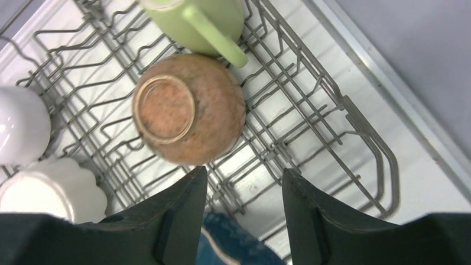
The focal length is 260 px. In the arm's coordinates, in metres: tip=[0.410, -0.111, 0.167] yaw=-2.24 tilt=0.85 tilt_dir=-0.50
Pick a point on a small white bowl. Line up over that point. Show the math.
Small white bowl: pixel (25, 119)
Where the gripper would land: (270, 152)
Offset right in the picture ≈ -0.311 m
Offset up in the picture ≈ 0.040 m
Picture right, in the arm's axes = (cos(yaw), sin(yaw)) = (cos(-2.24), sin(-2.24)) = (-0.620, -0.784)
Picture up, in the arm's axes = (-sin(yaw), cos(yaw)) = (0.784, -0.620)
Move = offset right × picture right + offset up × picture up = -0.311 × (-0.620, -0.784) + 0.040 × (0.784, -0.620) = (0.224, 0.219) m
Target = tip + move = (0.410, -0.111) + (0.224, 0.219) = (0.634, 0.108) m
Distance to move = √(0.224² + 0.219²) = 0.313 m
Already lined up (within 0.02 m)? 0.313 ≥ 0.02, so no
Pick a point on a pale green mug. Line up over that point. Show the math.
Pale green mug: pixel (202, 23)
Where the gripper would land: (270, 152)
Offset right in the picture ≈ -0.049 m
Offset up in the picture ≈ 0.117 m
Picture right, in the arm's axes = (cos(yaw), sin(yaw)) = (cos(-2.24), sin(-2.24)) = (-0.620, -0.784)
Picture up, in the arm's axes = (-sin(yaw), cos(yaw)) = (0.784, -0.620)
Move = offset right × picture right + offset up × picture up = -0.049 × (-0.620, -0.784) + 0.117 × (0.784, -0.620) = (0.122, -0.034) m
Target = tip + move = (0.410, -0.111) + (0.122, -0.034) = (0.532, -0.145) m
Distance to move = √(0.122² + (-0.034)²) = 0.127 m
Already lined up (within 0.02 m)? 0.127 ≥ 0.02, so no
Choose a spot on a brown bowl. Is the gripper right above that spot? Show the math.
Brown bowl: pixel (188, 103)
Where the gripper would land: (270, 152)
Offset right in the picture ≈ -0.072 m
Offset up in the picture ≈ 0.052 m
Picture right, in the arm's axes = (cos(yaw), sin(yaw)) = (cos(-2.24), sin(-2.24)) = (-0.620, -0.784)
Picture up, in the arm's axes = (-sin(yaw), cos(yaw)) = (0.784, -0.620)
Move = offset right × picture right + offset up × picture up = -0.072 × (-0.620, -0.784) + 0.052 × (0.784, -0.620) = (0.085, 0.024) m
Target = tip + move = (0.410, -0.111) + (0.085, 0.024) = (0.495, -0.087) m
Distance to move = √(0.085² + 0.024²) = 0.088 m
Lined up (within 0.02 m)? 0.088 ≥ 0.02, so no
